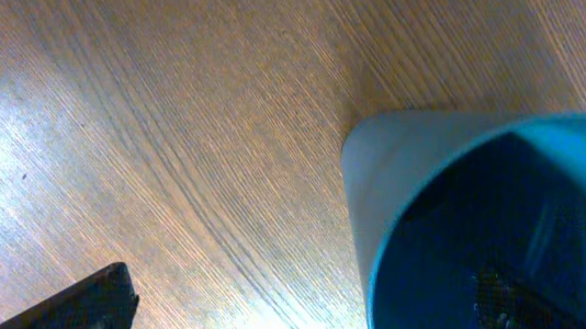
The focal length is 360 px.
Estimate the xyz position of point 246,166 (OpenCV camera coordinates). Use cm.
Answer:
(-3.3, 0.1, 25.4)

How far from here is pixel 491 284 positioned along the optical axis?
0.288ft

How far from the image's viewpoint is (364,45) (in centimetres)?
23.3

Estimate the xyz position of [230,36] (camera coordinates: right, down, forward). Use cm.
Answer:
(-4.1, -8.5, 23.6)

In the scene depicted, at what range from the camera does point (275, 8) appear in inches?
9.09

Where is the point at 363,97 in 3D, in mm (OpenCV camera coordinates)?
(48, -46, 240)

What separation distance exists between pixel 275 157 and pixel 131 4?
0.14 m

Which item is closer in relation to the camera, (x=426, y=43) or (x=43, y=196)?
(x=426, y=43)

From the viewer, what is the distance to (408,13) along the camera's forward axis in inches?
8.97

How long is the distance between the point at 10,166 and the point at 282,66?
208 millimetres

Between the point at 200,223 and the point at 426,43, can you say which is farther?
the point at 200,223

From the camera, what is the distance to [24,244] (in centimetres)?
27.4

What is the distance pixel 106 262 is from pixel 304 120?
0.18 m

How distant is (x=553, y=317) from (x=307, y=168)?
19.2 cm

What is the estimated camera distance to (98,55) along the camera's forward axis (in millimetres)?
242

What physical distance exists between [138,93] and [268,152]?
0.10m

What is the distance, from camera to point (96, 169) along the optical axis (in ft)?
0.85

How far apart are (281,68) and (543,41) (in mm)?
177

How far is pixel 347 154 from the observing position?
0.22 metres

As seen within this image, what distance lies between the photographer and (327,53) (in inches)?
9.27
